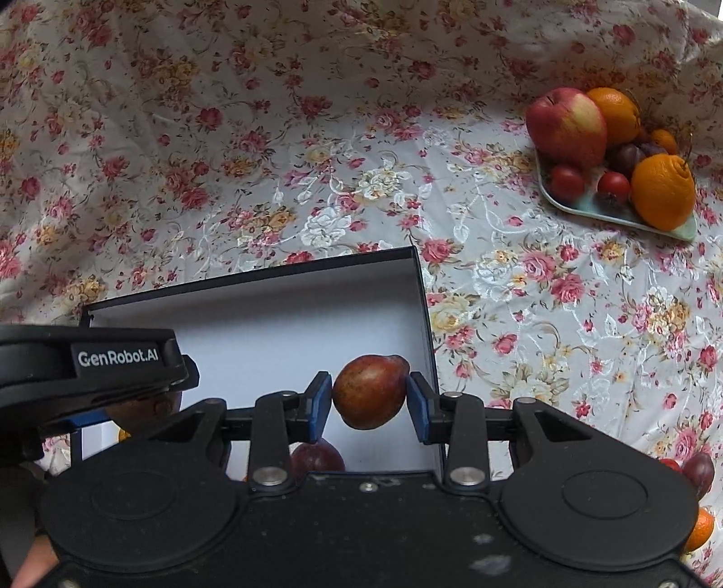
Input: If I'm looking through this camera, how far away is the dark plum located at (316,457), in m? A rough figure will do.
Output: 0.18
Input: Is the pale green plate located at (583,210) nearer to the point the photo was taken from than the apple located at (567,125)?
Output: no
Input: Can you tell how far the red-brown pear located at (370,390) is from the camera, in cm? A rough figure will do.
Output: 12
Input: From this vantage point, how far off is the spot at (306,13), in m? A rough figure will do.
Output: 0.24
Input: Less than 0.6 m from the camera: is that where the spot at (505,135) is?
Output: yes
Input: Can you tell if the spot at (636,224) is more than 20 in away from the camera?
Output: no
